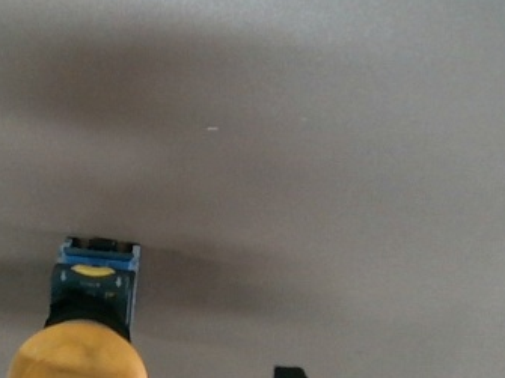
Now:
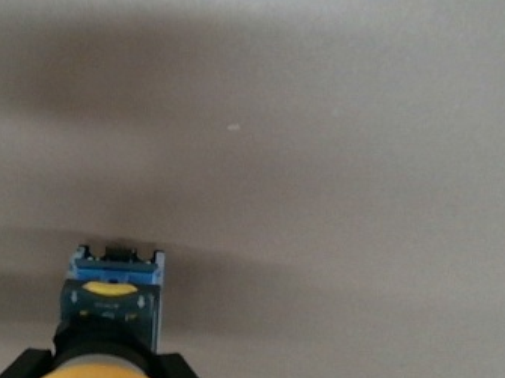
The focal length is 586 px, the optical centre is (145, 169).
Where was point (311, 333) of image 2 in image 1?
[277, 320]
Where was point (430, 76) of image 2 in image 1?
[389, 90]
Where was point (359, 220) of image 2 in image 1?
[323, 218]
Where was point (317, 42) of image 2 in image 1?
[289, 56]
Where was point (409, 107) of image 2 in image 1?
[370, 118]
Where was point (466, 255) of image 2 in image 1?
[420, 254]
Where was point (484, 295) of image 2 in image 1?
[436, 292]
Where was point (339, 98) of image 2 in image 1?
[308, 107]
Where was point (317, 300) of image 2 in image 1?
[284, 290]
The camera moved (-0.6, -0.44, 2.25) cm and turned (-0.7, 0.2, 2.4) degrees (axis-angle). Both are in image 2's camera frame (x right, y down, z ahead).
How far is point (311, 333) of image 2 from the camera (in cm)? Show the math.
In image 1: (277, 320)
Lens distortion: small
Without the rotation = (277, 320) rotated by (0.7, -0.2, -2.4) degrees = (280, 307)
Shift in x = 280 - 311 = -31 px
Pixels from centre = 280 - 145 = 135 px
Depth = (focal length * move right - pixels from centre * move ahead) / shift = (586 * (-0.6) - 135 * 2.25) / (-31) = (-351.6 - 303.75) / (-31) = -655.35 / (-31) = 21.1 cm
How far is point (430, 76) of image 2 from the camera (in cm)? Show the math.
In image 1: (389, 90)
Lens distortion: small
Without the rotation = (389, 90) rotated by (0.7, -0.2, -2.4) degrees = (383, 73)
Shift in x = 383 - 430 = -47 px
Pixels from centre = 383 - 145 = 238 px
Depth = (focal length * move right - pixels from centre * move ahead) / shift = (586 * (-0.6) - 238 * 2.25) / (-47) = (-351.6 - 535.5) / (-47) = -887.1 / (-47) = 18.9 cm
